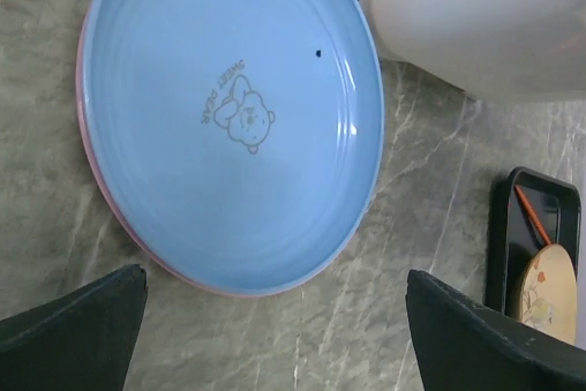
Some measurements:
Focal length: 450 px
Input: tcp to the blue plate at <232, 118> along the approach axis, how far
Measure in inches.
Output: 4.8
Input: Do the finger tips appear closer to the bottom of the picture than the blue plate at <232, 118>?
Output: yes
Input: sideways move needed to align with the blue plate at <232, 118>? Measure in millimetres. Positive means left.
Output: +30
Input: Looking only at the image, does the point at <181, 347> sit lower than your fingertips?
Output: yes
